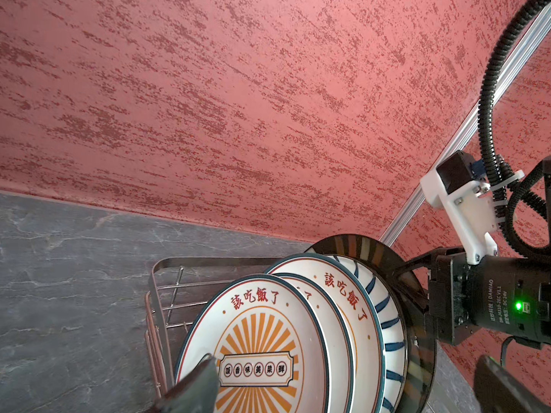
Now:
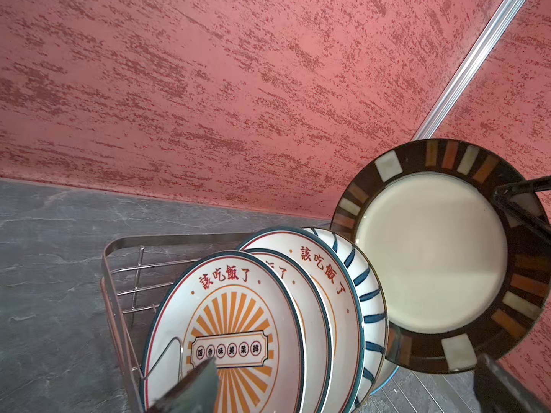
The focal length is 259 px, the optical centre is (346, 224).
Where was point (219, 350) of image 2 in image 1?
[246, 368]
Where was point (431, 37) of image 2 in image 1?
[446, 81]
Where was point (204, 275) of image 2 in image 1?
[236, 296]
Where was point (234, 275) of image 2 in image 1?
[264, 297]
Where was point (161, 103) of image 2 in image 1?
[202, 138]
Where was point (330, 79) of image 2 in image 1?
[352, 118]
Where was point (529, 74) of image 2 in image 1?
[542, 114]
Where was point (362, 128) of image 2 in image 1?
[380, 161]
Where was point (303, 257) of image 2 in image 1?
[327, 283]
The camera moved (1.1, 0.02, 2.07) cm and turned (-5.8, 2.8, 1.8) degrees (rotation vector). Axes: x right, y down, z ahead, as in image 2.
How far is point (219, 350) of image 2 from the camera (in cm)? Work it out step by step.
In image 1: (246, 368)
Lens distortion: small, but non-square pixels can throw off triangulation
Depth by eye ≈ 23.4 cm
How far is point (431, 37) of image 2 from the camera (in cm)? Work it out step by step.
In image 1: (446, 81)
Lens distortion: small, but non-square pixels can throw off triangulation
Depth by eye ≈ 59.9 cm
